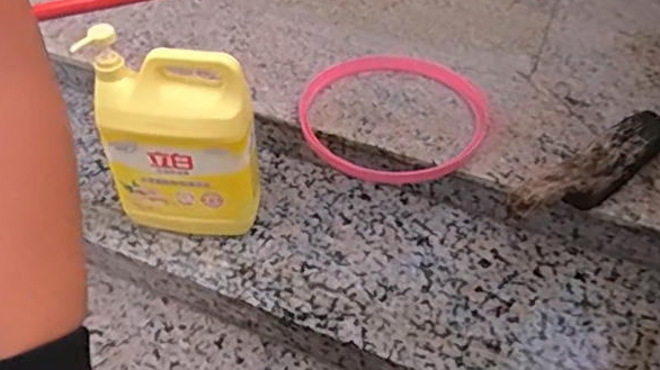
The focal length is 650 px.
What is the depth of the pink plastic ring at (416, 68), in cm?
90.4
